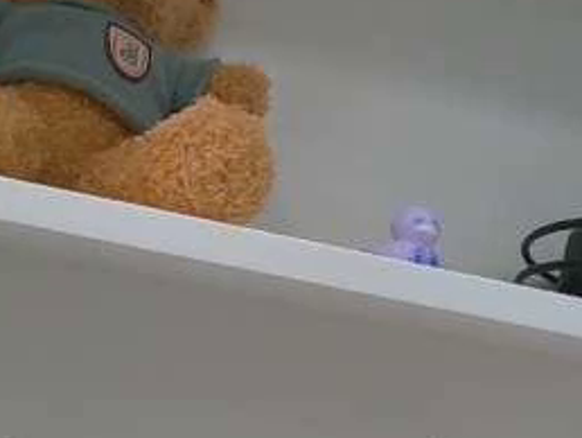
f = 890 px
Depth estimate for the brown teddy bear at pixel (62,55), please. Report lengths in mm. I'd estimate 473 mm.
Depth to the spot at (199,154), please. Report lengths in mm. 413 mm.
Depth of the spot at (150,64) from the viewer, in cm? I'd say 50.8 cm.
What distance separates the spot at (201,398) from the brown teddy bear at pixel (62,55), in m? Around 0.253 m.
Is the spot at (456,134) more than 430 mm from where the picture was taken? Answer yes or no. Yes.
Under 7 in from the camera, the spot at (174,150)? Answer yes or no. No.
